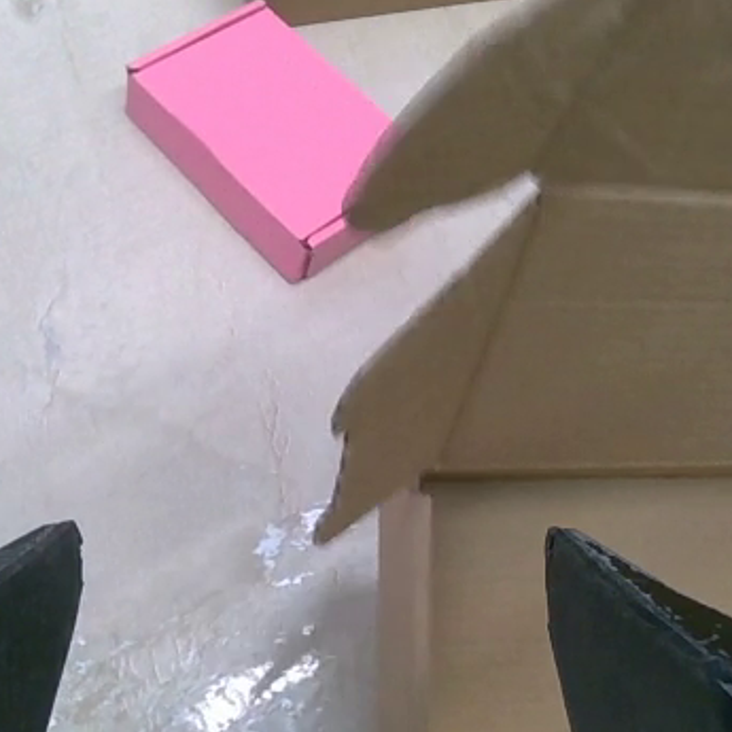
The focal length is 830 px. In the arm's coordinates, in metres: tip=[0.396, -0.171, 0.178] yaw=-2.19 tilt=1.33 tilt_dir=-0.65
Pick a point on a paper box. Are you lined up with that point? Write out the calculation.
Paper box: at (730, 357)
Where the gripper would land if lowered vertically: (272, 692)
Gap right in the image ≈ 0.095 m
Gap up in the image ≈ 0.049 m
Image right, in the arm's axes = (cos(yaw), sin(yaw)) = (cos(-2.19), sin(-2.19)) = (-0.580, -0.814)
Image up, in the arm's axes = (-sin(yaw), cos(yaw)) = (0.814, -0.580)
Move = gap right × image right + gap up × image up = 0.095 × (-0.580, -0.814) + 0.049 × (0.814, -0.580) = (-0.015, -0.106) m
New position = tip + move = (0.396, -0.171) + (-0.015, -0.106) = (0.381, -0.277) m
Distance to move = √((-0.015)² + (-0.106)²) = 0.107 m
Lined up (within 0.02 m)? 0.107 ≥ 0.02, so no
